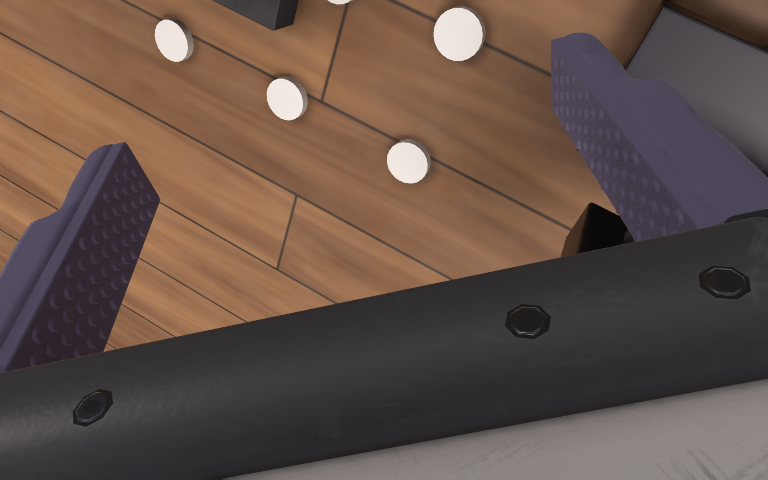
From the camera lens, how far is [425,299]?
0.066 metres

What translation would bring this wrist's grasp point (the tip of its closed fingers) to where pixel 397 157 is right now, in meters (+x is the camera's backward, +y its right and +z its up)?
(-0.315, 0.022, 0.037)

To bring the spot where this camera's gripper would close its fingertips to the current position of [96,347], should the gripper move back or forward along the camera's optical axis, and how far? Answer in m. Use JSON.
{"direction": "back", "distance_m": 0.032}

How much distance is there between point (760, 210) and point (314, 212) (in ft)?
1.556

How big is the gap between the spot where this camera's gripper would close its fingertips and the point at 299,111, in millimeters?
347

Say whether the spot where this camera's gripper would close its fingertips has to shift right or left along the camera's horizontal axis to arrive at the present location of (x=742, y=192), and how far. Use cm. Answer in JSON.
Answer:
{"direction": "right", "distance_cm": 6.6}

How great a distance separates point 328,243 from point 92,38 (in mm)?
303

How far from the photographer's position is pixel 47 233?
0.119 metres

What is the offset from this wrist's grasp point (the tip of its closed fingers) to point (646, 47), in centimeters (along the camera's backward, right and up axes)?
(-18.7, 16.8, 8.4)

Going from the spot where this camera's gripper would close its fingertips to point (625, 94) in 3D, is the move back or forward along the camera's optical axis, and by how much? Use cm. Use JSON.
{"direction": "back", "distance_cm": 3.8}

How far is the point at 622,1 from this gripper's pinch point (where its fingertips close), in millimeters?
289

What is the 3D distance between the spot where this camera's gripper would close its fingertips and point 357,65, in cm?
31.8

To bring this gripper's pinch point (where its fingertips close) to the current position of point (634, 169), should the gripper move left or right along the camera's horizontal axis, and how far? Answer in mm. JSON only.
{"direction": "right", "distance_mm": 57}

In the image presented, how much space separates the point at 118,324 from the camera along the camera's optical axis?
2.537ft

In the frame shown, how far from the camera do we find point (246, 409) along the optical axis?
6.0 cm

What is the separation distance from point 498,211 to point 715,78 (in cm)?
18.0

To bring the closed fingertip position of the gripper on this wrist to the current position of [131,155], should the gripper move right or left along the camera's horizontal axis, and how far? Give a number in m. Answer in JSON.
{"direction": "left", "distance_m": 0.055}

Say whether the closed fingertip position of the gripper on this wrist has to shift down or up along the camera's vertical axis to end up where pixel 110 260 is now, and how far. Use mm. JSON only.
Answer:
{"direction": "down", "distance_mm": 35}

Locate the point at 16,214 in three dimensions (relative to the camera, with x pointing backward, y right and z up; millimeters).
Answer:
(-744, -487, 34)

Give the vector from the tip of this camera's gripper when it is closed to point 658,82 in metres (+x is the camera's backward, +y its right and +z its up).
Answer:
(0.037, 0.066, 0.001)
